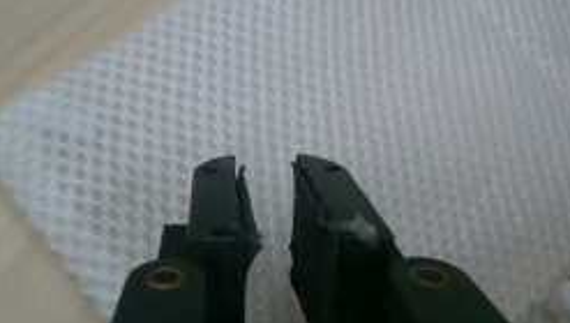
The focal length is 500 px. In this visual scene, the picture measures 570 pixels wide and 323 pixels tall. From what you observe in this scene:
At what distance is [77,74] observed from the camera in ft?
0.467

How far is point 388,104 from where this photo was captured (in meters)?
0.162

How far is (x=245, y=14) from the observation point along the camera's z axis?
0.161 meters

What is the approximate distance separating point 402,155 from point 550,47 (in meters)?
0.071

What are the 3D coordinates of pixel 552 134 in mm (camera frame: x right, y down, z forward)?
(85, -9, 172)

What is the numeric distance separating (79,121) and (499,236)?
129 millimetres

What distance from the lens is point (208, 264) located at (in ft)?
0.240

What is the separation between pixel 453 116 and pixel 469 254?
1.71 inches

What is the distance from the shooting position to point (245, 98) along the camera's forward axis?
6.02 inches

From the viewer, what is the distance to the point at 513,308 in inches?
5.82

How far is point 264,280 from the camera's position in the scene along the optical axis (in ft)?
0.457

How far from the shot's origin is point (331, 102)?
159mm

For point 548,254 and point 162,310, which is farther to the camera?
point 548,254

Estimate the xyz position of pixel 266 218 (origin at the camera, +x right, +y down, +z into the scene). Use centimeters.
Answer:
(-0.6, 1.6, 14.3)

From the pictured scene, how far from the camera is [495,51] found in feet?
0.584

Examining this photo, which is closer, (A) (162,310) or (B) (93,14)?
(A) (162,310)

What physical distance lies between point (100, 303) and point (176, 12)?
0.091 metres

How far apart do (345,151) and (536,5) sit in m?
0.093

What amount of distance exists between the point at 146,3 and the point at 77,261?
82mm

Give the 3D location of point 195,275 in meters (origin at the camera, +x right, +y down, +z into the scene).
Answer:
(-0.012, 0.016, 0.067)

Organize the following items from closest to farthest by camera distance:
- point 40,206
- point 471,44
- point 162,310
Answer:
point 162,310 → point 40,206 → point 471,44

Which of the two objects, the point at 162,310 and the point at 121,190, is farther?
the point at 121,190

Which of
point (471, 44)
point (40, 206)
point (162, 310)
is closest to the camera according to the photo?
point (162, 310)
